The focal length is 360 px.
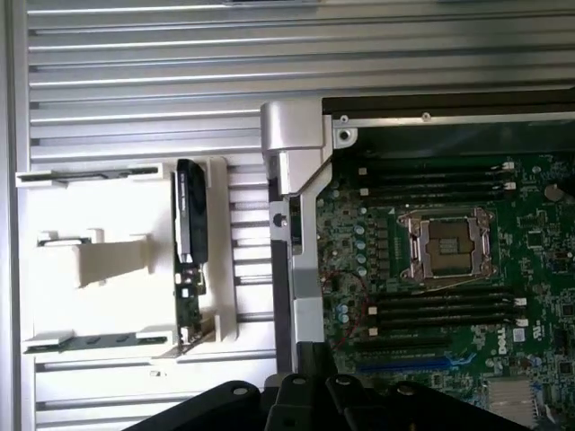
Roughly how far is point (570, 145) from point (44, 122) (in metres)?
0.539

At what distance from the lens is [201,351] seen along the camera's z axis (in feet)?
1.213

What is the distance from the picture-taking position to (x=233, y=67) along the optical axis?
38.4 centimetres

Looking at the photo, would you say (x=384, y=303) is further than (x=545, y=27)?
No

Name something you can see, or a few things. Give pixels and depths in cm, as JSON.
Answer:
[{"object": "fan", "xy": [189, 225], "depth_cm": 29.8}, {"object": "ram", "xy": [90, 175], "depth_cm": 35.6}]

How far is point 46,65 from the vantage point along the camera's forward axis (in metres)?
0.384

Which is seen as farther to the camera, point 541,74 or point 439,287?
point 541,74

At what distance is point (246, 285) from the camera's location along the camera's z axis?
376 millimetres

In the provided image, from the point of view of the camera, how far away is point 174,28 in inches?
15.19

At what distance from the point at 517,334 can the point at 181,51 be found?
46.4cm

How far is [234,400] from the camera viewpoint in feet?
0.315

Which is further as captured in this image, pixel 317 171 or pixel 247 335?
pixel 247 335

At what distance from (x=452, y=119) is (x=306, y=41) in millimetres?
232

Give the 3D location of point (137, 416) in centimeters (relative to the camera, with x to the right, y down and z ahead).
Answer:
(-15.6, 20.7, 36.7)

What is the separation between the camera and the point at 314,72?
38.4 centimetres

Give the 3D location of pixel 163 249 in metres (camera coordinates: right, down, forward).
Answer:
(-0.129, 0.031, 0.368)

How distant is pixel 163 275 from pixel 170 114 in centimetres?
17.3

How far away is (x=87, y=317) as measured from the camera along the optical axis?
0.365m
